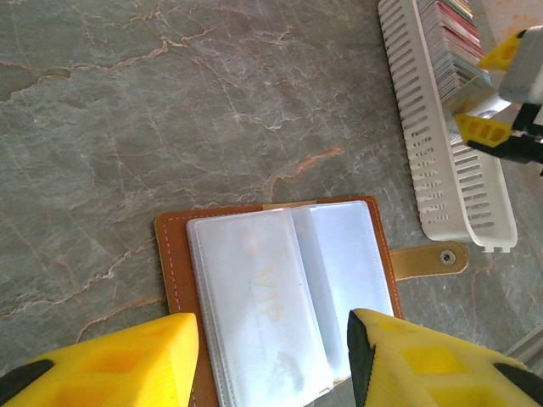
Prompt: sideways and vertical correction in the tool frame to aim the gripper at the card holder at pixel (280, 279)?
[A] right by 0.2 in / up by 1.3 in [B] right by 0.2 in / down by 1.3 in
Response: [B]

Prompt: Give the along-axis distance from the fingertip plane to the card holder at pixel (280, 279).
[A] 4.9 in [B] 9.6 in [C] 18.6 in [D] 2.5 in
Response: [D]

